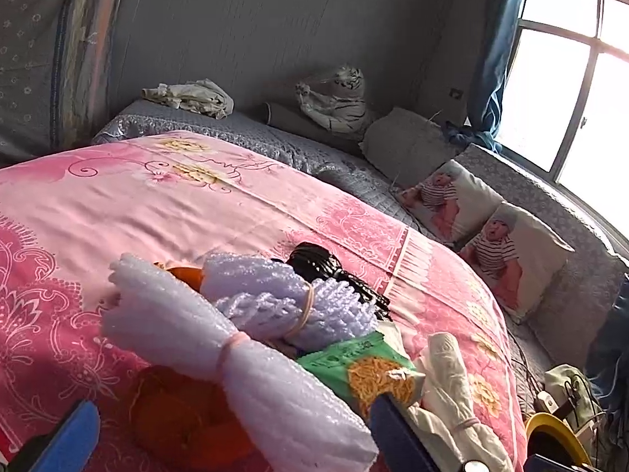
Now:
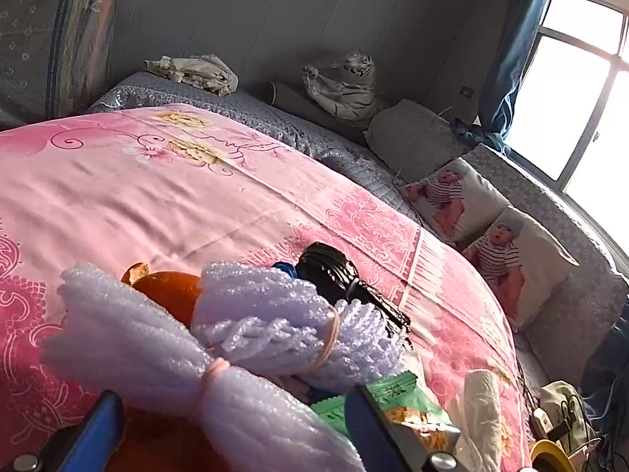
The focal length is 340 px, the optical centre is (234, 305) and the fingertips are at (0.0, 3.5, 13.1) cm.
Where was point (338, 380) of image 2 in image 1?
[317, 340]
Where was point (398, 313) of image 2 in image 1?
[380, 297]
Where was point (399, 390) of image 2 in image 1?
[369, 344]
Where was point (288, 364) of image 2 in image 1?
[274, 327]
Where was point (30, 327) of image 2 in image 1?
[70, 314]
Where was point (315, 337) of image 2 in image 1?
[294, 305]
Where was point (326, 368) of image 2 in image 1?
[305, 330]
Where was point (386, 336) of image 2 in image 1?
[357, 304]
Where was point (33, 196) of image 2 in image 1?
[60, 216]
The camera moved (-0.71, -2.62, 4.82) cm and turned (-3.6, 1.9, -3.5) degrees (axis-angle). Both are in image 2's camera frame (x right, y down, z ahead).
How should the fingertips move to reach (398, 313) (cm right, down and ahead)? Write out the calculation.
Same point in image 1: (380, 297)
Lens distortion: too large to triangulate
Depth by eye ≈ 25.0 cm
Right of the camera ≈ 13.2 cm
Down from the camera ≈ 0.7 cm
From the fingertips = (right, down, depth) - fingertips = (13.2, 0.7, 25.0) - (0.0, 3.5, 13.1) = (13.2, -2.8, 11.9) cm
Is that point where the fingertips would close? no
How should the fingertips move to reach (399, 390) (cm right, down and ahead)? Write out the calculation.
Same point in image 1: (369, 344)
Lens distortion: too large to triangulate
Depth by eye ≈ 15.4 cm
Right of the camera ≈ 8.4 cm
Down from the camera ≈ 4.3 cm
From the fingertips = (right, down, depth) - fingertips = (8.4, 4.3, 15.4) - (0.0, 3.5, 13.1) = (8.4, 0.8, 2.3) cm
Is that point where the fingertips would close? no
